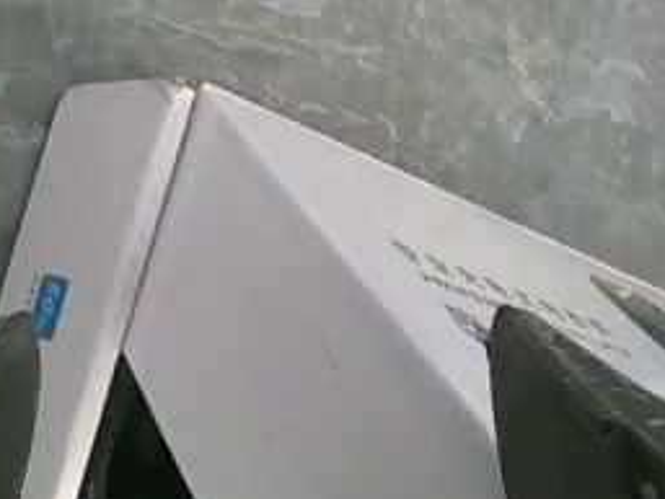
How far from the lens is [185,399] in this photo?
20.6cm

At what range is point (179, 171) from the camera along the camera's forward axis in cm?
22.8

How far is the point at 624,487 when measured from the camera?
0.309ft

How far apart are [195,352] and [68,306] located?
0.151 ft

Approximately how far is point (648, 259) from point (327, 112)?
216mm

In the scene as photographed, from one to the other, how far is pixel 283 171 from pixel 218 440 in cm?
5.8

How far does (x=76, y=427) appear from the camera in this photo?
0.226 metres

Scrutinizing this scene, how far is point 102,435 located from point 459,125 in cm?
21.1

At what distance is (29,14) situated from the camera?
270 millimetres

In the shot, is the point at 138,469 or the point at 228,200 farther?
the point at 138,469

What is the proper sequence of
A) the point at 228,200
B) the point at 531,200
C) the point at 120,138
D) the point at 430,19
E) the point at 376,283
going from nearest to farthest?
the point at 376,283 → the point at 228,200 → the point at 120,138 → the point at 430,19 → the point at 531,200

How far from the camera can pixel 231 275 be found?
0.679ft

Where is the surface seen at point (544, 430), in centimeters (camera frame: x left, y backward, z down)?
(-2.5, -12.1, 2.1)

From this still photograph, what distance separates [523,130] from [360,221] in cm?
21.6

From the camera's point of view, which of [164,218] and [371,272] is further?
[164,218]

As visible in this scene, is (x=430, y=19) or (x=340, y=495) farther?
(x=430, y=19)

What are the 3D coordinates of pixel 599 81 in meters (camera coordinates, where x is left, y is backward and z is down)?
(-0.117, -0.452, -0.074)

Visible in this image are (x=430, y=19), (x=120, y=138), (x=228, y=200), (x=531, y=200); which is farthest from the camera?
(x=531, y=200)

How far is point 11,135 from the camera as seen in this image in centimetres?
27.0

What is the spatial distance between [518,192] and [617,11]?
104mm

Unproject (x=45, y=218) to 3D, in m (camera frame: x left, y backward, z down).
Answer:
(0.074, -0.257, -0.008)

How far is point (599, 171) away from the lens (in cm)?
45.8

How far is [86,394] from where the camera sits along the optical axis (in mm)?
226
